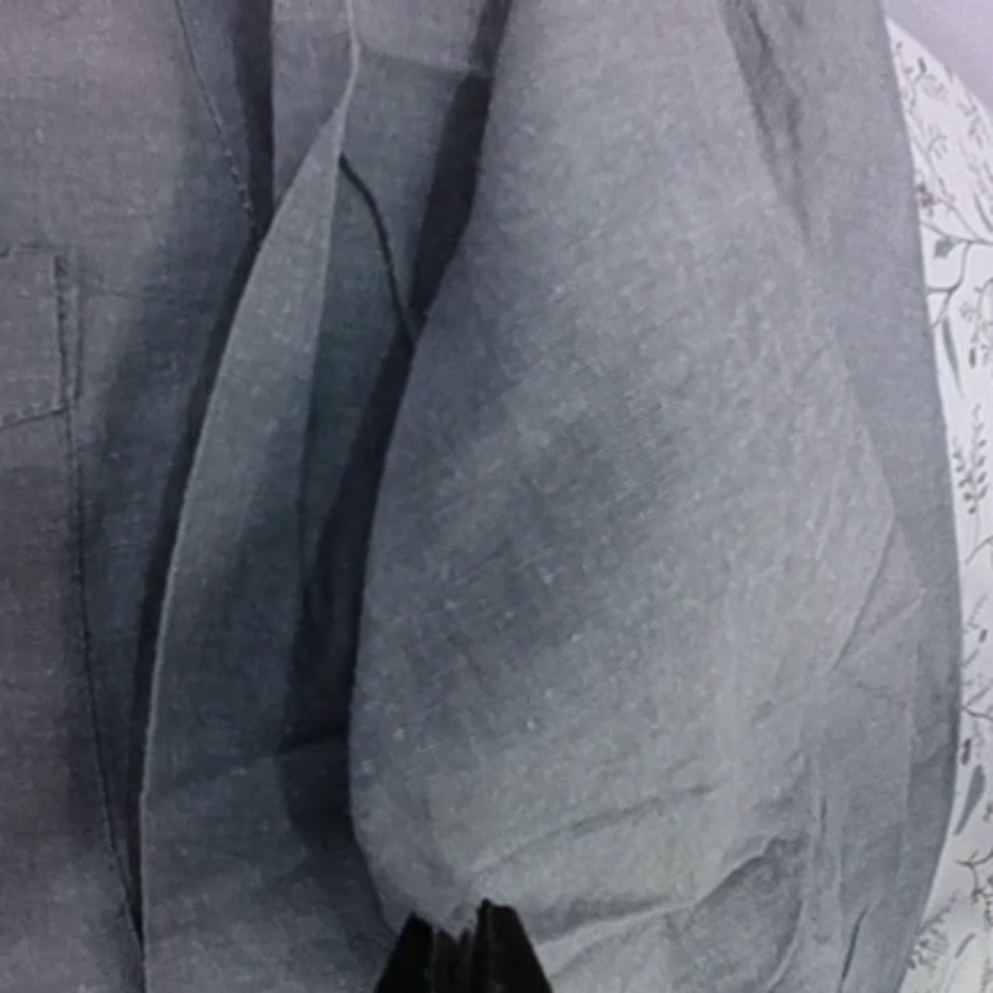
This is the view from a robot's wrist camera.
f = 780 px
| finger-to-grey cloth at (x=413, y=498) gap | 65 mm |
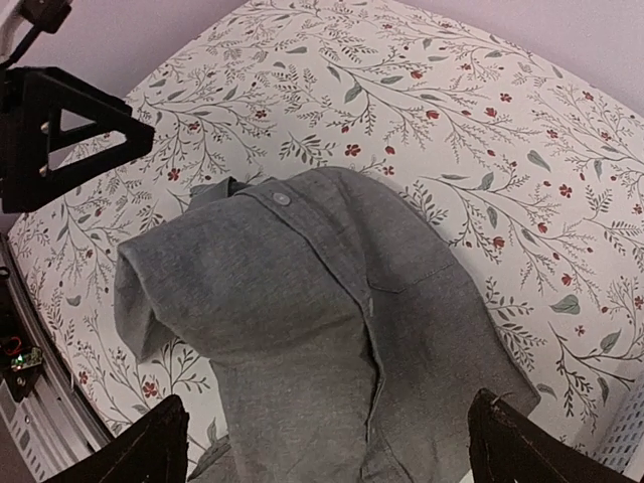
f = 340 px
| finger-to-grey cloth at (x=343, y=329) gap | 101 mm |
